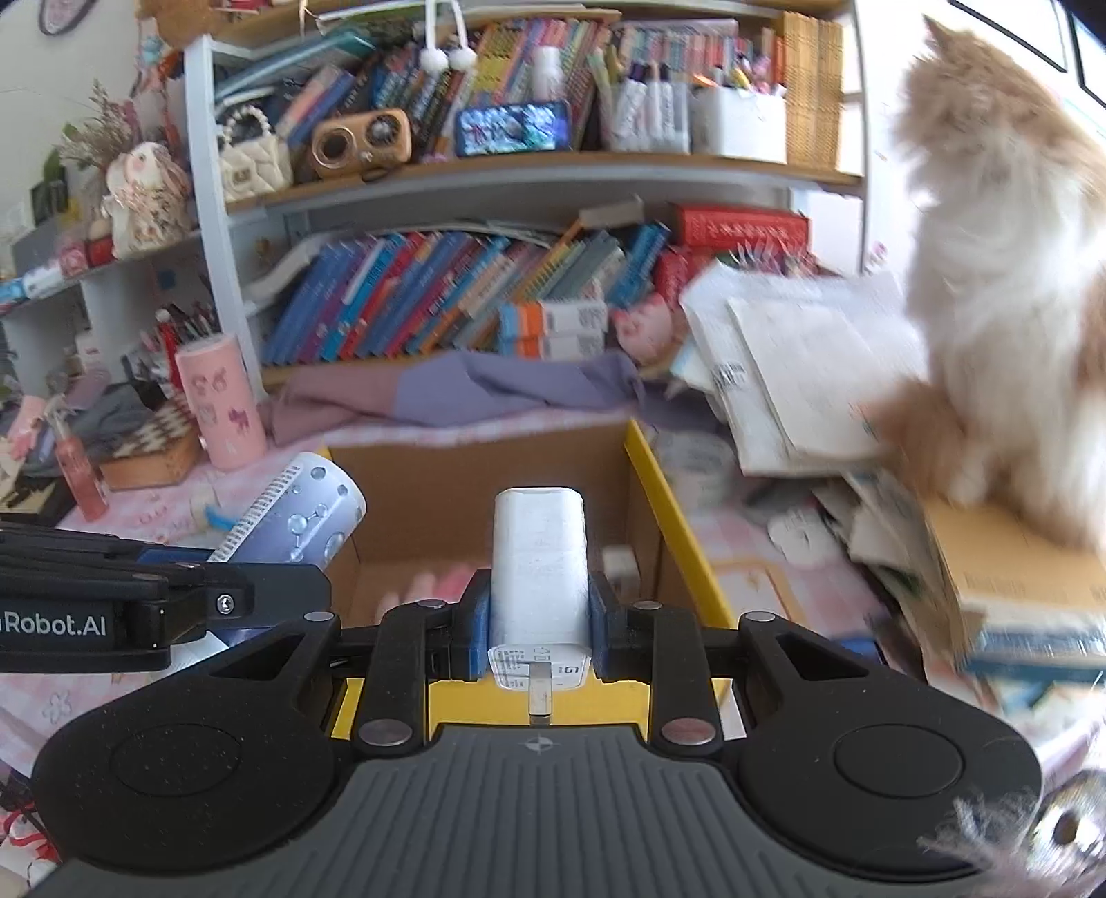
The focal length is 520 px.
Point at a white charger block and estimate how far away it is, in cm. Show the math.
Location: (540, 574)
Endpoints: (491, 590), (588, 588)
Apparent size = sqrt((588 - 491)**2 + (590 - 588)**2) = 97 px
True size ~ 2.2 cm
Distance = focal length * true size / apparent size = 520 * 2.2 / 97 = 11.8 cm
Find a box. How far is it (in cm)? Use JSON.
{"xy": [681, 526], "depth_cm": 26.9}
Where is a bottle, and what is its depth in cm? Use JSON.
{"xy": [301, 515], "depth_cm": 15.0}
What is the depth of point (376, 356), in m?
0.776
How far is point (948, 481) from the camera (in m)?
0.285
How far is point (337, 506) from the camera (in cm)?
15.9
